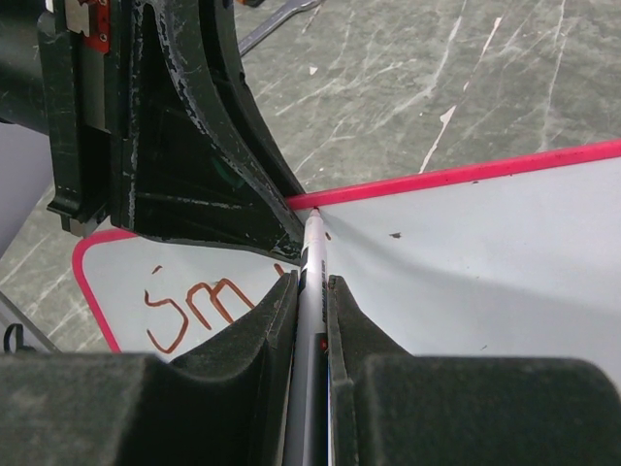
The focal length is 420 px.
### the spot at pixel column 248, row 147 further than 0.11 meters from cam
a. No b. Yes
b. Yes

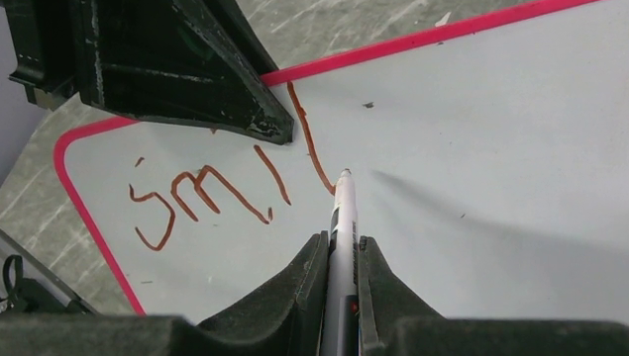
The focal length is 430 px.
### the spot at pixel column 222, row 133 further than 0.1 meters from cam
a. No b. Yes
b. Yes

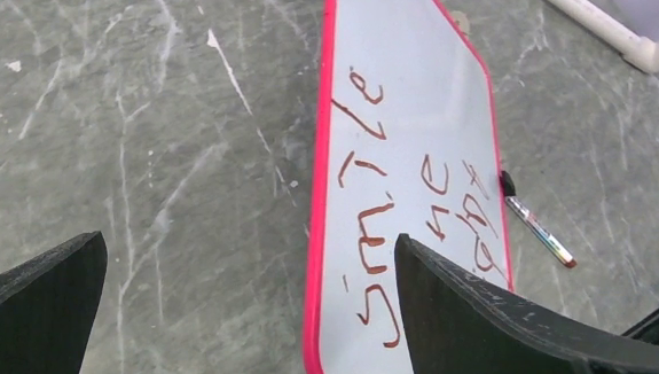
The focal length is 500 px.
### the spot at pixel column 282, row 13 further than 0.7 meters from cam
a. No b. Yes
a. No

